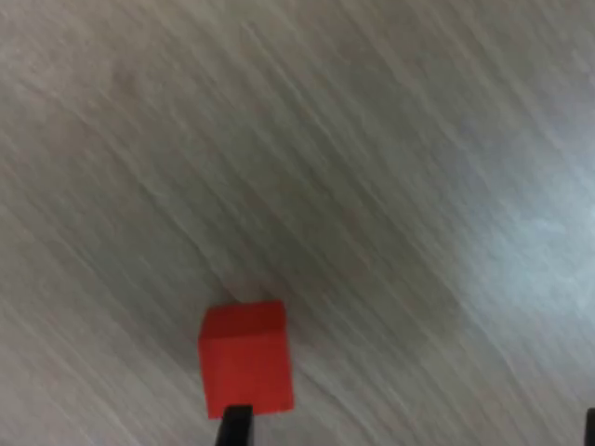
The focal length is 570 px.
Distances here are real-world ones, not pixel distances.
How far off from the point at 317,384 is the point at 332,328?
21 millimetres

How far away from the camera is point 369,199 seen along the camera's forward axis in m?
0.181

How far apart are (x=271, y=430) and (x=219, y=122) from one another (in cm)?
10.6

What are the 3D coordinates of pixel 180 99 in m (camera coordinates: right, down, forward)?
(-0.035, -0.038, 0.173)

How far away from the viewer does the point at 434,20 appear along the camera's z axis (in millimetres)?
170

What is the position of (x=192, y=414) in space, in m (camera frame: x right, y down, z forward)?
(-0.035, 0.065, 0.196)

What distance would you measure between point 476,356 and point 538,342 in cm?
2.1

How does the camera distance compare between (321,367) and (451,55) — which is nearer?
(451,55)

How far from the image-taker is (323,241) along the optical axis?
0.183m

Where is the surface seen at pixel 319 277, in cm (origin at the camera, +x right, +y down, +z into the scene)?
(0.7, 1.7, 18.6)

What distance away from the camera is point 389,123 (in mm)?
176

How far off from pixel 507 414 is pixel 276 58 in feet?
0.468

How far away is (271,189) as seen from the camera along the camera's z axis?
179 millimetres

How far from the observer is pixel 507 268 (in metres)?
0.187

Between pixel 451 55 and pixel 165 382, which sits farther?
pixel 165 382

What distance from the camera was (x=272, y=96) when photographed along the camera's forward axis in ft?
0.568

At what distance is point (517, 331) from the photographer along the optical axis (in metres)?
0.192

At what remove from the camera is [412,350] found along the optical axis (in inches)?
7.57

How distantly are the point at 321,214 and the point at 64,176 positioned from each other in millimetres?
81

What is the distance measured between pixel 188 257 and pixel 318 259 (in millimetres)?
42
